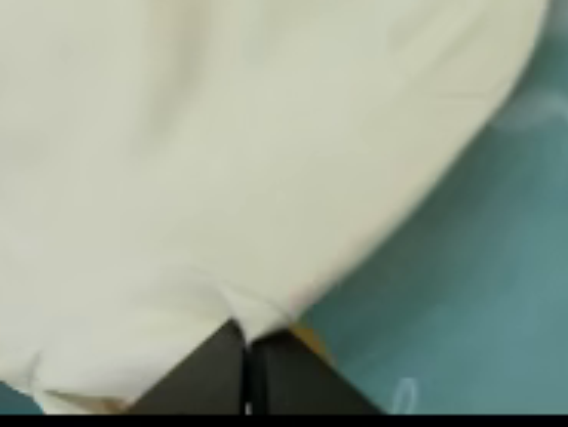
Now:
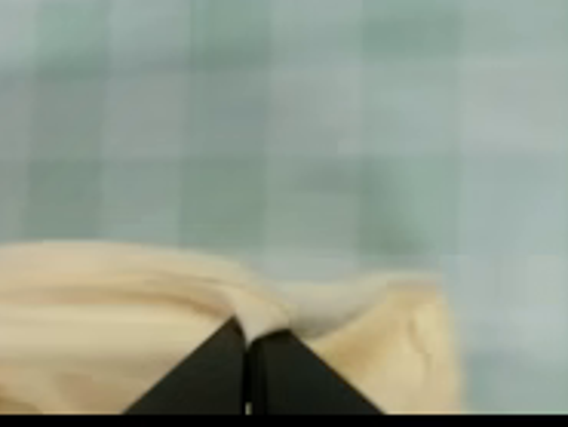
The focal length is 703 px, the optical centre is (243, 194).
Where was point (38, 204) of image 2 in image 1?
out of view
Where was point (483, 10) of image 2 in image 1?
out of view
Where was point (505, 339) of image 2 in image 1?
out of view
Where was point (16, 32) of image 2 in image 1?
out of view
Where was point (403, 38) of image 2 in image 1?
out of view
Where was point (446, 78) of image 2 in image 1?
out of view
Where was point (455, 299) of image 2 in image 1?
out of view
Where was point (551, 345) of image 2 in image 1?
out of view
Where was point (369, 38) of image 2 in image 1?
out of view
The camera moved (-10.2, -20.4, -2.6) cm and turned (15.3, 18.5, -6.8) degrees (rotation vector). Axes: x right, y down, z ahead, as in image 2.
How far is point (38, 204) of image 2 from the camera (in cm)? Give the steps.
Same point in image 1: out of view, so can't triangulate
Estimated depth ~ 33.9 cm
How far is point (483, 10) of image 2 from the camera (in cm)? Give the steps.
Same point in image 1: out of view, so can't triangulate
Estimated depth ~ 28.4 cm
